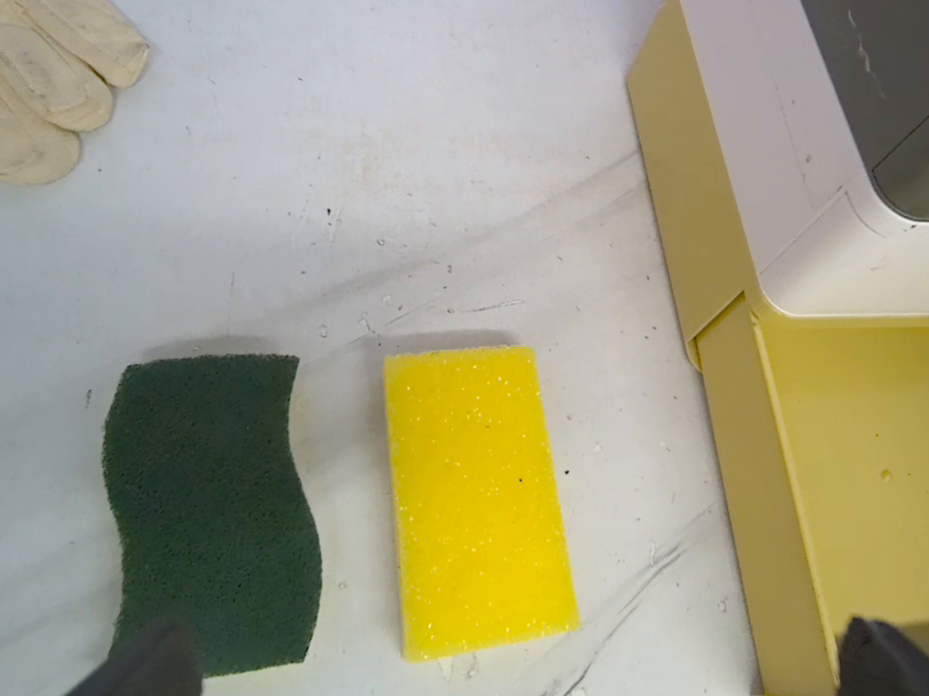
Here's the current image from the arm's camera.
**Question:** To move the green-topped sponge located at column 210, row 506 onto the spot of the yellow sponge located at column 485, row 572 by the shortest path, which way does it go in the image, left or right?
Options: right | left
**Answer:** right

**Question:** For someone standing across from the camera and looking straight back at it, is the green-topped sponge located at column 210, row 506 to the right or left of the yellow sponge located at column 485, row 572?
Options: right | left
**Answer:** right

